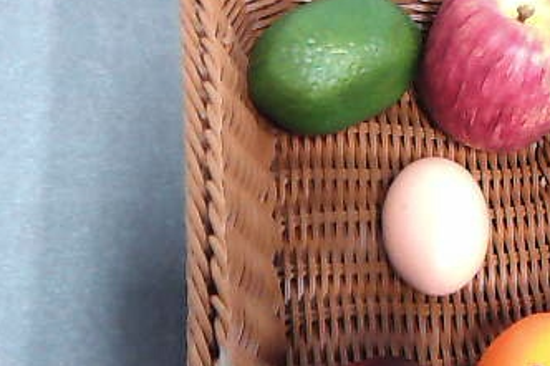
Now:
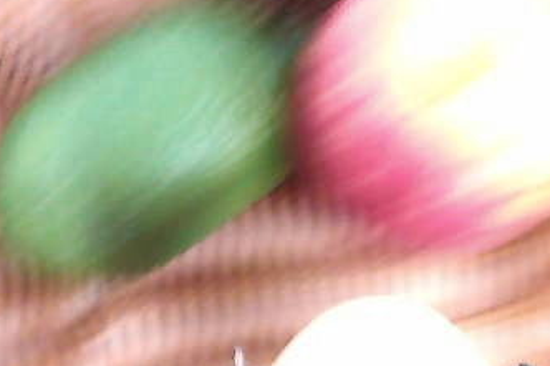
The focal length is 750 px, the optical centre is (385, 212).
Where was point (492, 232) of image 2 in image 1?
[533, 109]
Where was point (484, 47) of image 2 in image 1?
[534, 2]
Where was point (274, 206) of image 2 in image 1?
[383, 128]
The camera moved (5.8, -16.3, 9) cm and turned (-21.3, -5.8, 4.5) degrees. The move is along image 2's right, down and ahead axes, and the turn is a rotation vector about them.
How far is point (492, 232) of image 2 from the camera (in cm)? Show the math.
Same point in image 1: (533, 109)
Lens distortion: small
Without the rotation = (533, 109) rotated by (21.3, 5.8, -4.5) degrees = (619, -231)
Disparity in y = -231 - 232 = -463 px
Pixels from centre = -231 - 212 = -443 px
Depth = (focal length * move down - pixels from centre * move ahead) / disparity = (750 * (-16.3) - (-443) * 9) / (-463) = (-12225 - (-3987)) / (-463) = -8238 / (-463) = 17.8 cm
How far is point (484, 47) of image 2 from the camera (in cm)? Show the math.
Same point in image 1: (534, 2)
Lens distortion: small
Without the rotation = (534, 2) rotated by (21.3, 5.8, -4.5) degrees = (623, -383)
Disparity in y = -383 - 47 = -430 px
Pixels from centre = -383 - 212 = -595 px
Depth = (focal length * move down - pixels from centre * move ahead) / disparity = (750 * (-16.3) - (-595) * 9) / (-430) = (-12225 - (-5355)) / (-430) = -6870 / (-430) = 16.0 cm
